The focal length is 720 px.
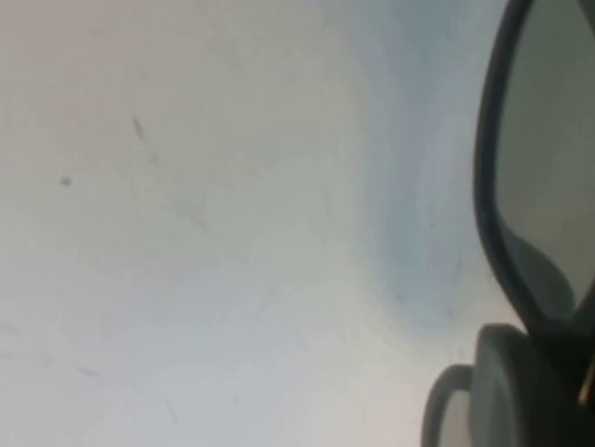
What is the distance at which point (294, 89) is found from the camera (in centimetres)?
17.2

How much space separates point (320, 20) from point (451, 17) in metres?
0.029

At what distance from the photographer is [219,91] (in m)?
0.173

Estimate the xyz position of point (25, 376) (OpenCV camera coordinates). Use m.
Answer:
(-0.077, 0.043, 0.201)

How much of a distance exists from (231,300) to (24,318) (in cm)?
5.8

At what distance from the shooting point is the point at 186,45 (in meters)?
0.170

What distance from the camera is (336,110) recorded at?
17.5cm

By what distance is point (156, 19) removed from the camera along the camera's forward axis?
0.552 feet

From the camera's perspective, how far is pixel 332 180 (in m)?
0.184

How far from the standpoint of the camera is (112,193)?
0.598 feet

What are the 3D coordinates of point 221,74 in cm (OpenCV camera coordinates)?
(-1.8, -3.5, 17.1)

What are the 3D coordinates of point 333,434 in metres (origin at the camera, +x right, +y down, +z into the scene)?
(0.011, 0.063, 0.213)

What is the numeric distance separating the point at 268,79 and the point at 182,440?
0.348 feet

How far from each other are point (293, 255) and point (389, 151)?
0.121ft

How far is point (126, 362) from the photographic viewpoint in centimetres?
19.8

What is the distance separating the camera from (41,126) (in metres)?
0.178

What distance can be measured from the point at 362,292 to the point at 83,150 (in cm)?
8.2
